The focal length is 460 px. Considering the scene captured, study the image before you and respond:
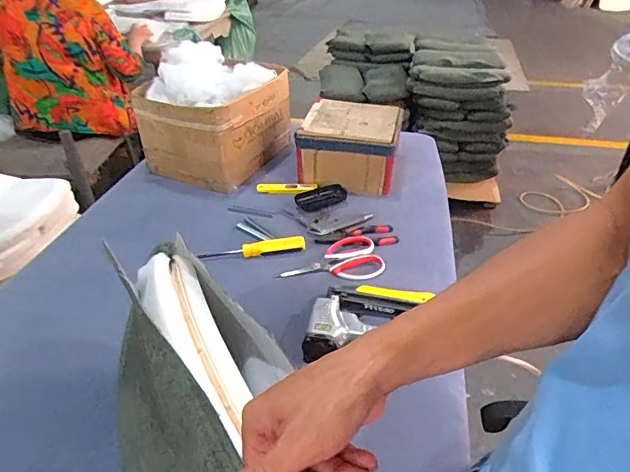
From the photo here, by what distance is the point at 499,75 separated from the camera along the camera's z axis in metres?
2.041

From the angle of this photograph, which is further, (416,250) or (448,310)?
(416,250)

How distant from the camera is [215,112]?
92.0 cm

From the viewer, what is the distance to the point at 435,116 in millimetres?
2176

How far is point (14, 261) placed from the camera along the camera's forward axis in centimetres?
140.0

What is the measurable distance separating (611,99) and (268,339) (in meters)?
2.126

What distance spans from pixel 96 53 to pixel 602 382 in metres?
2.205

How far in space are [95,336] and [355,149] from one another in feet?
2.017

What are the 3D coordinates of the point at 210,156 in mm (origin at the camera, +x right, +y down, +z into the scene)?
(-222, -170, 975)

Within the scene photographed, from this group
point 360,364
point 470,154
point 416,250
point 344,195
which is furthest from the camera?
point 470,154

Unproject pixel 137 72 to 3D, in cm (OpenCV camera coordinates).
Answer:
(-86.0, -79.4, 221.7)

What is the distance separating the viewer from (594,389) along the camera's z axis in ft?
0.886

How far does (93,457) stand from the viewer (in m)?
0.540

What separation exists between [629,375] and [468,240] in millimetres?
1993

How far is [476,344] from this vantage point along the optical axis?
0.320 meters

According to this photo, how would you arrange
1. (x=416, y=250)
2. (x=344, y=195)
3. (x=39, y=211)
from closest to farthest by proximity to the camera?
(x=416, y=250) < (x=344, y=195) < (x=39, y=211)

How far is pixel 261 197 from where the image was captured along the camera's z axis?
102.1 cm

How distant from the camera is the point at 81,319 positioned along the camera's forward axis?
0.717 meters

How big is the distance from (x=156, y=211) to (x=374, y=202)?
19.00 inches

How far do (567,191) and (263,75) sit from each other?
83.51 inches

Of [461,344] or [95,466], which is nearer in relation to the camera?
[461,344]

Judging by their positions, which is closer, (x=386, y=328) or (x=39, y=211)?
(x=386, y=328)

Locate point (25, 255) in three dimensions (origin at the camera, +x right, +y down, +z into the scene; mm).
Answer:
(-916, 63, 1447)
